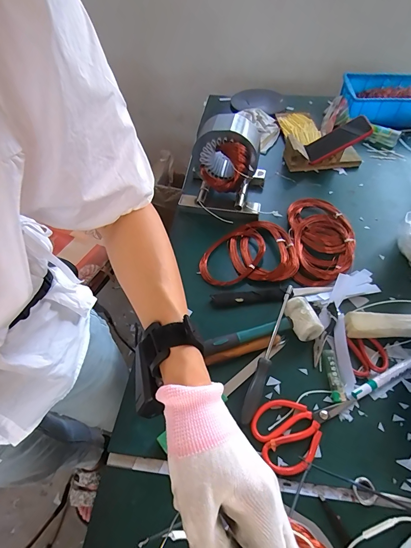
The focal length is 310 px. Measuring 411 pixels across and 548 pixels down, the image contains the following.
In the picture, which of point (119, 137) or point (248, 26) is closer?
point (119, 137)

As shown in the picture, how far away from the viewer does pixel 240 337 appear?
1.708 feet

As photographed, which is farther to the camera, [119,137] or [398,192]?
[398,192]

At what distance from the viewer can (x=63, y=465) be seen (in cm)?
79.3

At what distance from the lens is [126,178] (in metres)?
0.264

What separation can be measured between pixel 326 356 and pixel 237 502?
37.3 centimetres

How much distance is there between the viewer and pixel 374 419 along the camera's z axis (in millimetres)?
468

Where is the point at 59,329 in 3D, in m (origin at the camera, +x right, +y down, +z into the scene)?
(-0.190, 0.072, 0.398)

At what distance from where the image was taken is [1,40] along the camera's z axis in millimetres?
161

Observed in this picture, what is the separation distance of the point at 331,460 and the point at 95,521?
332 mm

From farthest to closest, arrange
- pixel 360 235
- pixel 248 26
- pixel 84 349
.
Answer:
1. pixel 248 26
2. pixel 360 235
3. pixel 84 349

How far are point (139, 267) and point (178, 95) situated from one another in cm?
147.0

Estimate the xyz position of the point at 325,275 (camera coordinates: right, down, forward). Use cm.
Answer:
(24.2, 0.2, 61.3)

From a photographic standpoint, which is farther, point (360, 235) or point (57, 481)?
point (57, 481)

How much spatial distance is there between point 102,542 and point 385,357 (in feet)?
1.627

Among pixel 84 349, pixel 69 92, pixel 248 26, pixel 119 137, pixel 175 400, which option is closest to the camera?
pixel 69 92

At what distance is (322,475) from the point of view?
1.391 ft

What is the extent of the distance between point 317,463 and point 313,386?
107mm

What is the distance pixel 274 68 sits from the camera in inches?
50.11

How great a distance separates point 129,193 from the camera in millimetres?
271

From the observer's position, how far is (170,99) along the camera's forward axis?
1507mm

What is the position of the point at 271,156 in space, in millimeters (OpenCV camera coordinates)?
(189, -339, 878)

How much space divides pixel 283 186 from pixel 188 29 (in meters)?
0.949
